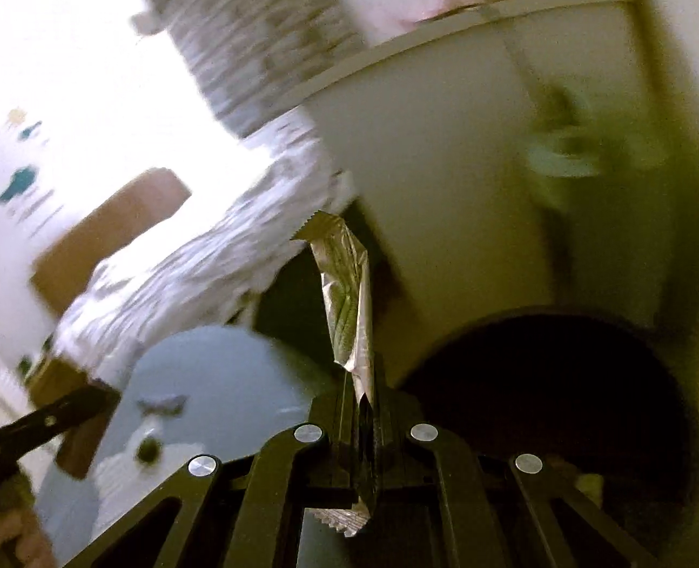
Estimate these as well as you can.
the table at [156, 425] camera distance: 0.3 meters
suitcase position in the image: not found
the point at [120, 329] depth estimate: 1.1 meters
camera range to the point at [374, 394]: 0.1 meters
